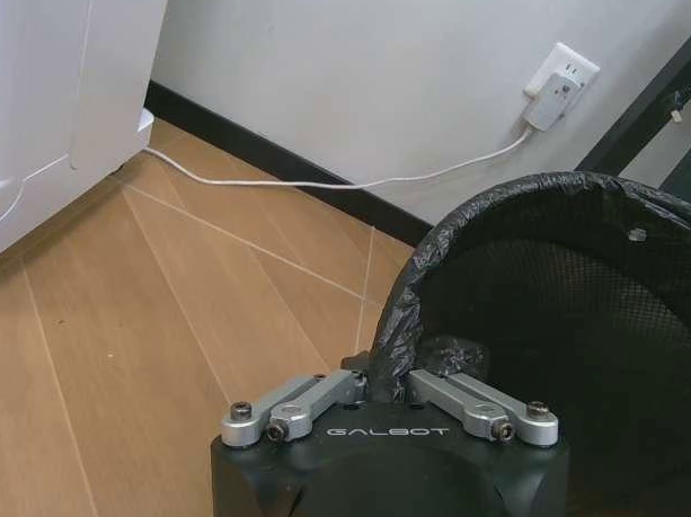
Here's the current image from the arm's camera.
Q1. Roughly how far is the surface at x=504, y=114 from the white wall socket at pixel x=566, y=62 in the actual scene? Round it.
A1. 12 centimetres

Q2. i need the depth for the white wall socket at pixel x=566, y=62
Round it.
A2. 70 centimetres

Q3. How far back from the lens is the surface at x=424, y=71? Round it.
A3. 75 centimetres

Q4. Who's closer to the camera, the surface at x=58, y=457 or the surface at x=560, y=157?
A4. the surface at x=58, y=457

Q5. what depth is the surface at x=384, y=14 at
Round it.
A5. 71 centimetres

Q6. Estimate the distance between the camera and the surface at x=361, y=3. Round it.
A6. 70 centimetres

Q7. How much depth separates the surface at x=102, y=188 from the surface at x=504, y=114? Round it.
A7. 15 centimetres

